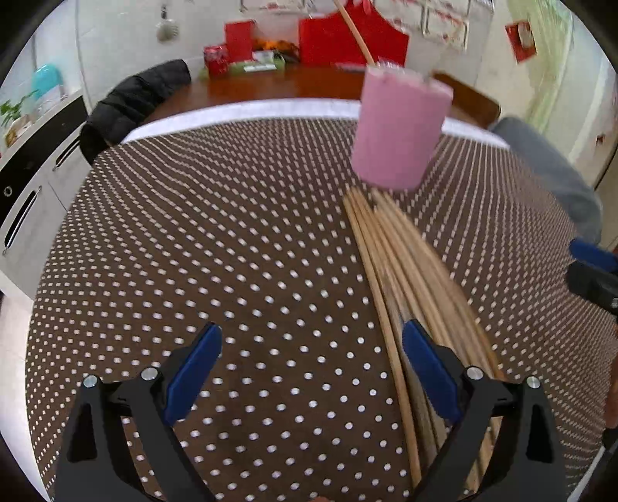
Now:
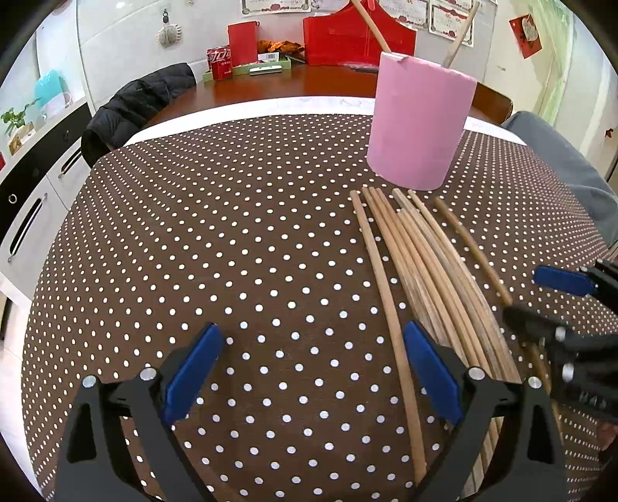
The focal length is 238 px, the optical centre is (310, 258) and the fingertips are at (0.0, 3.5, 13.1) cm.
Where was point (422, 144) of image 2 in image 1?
[399, 151]
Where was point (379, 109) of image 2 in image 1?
[363, 119]
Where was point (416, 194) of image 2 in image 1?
[394, 194]
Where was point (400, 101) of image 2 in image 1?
[381, 114]
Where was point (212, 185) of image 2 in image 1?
[209, 185]
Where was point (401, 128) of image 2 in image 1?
[382, 137]
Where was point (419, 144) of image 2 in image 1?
[397, 151]
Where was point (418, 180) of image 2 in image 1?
[397, 181]
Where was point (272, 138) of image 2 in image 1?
[265, 139]
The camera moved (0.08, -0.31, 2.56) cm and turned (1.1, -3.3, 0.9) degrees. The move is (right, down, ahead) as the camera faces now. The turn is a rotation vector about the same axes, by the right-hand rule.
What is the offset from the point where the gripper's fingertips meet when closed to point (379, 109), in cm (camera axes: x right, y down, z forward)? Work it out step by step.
In image 1: (363, 119)
Lens distortion: too large to triangulate
Depth by eye ≈ 16.1 cm
Right of the camera ≈ 5.6 cm
Down from the camera ≈ -12.2 cm
Offset = (right, down, depth) − fingertips = (5.6, -12.2, 16.1) − (0.0, 3.5, 13.1) = (5.6, -15.7, 3.0) cm
Between the fingers? no
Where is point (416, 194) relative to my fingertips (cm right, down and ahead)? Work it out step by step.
In image 1: (394, 194)
Lens distortion: too large to triangulate
Depth by eye ≈ 18.0 cm
Right of the camera ≈ 8.8 cm
Down from the camera ≈ -5.3 cm
Offset = (right, down, depth) − fingertips = (8.8, -5.3, 18.0) − (0.0, 3.5, 13.1) = (8.8, -8.8, 4.9) cm
Between the fingers? no
